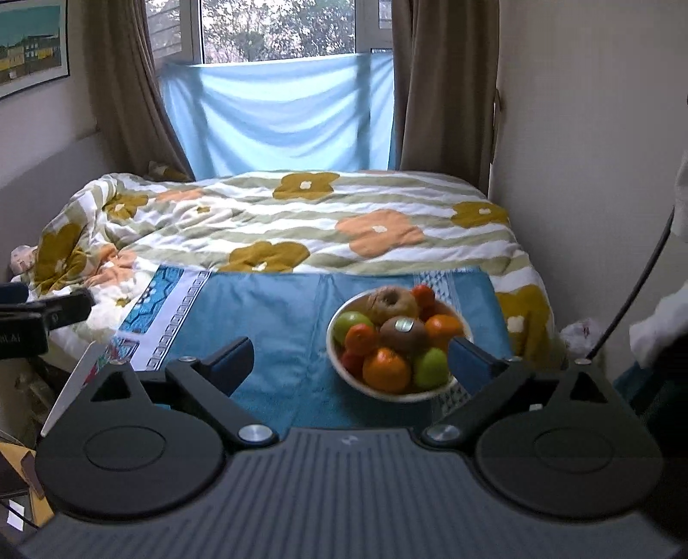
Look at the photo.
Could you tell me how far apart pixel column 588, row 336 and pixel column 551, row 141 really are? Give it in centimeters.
Close to 69.6 centimeters.
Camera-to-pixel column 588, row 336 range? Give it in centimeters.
Approximately 73.6 centimeters.
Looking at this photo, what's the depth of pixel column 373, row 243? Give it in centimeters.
Somewhere near 102.0 centimeters.
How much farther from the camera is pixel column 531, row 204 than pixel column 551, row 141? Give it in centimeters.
My estimate is 20.5 centimeters.
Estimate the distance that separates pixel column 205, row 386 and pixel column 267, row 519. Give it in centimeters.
~4.7 centimeters
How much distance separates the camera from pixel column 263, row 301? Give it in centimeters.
It's roughly 53.9 centimeters from the lens.
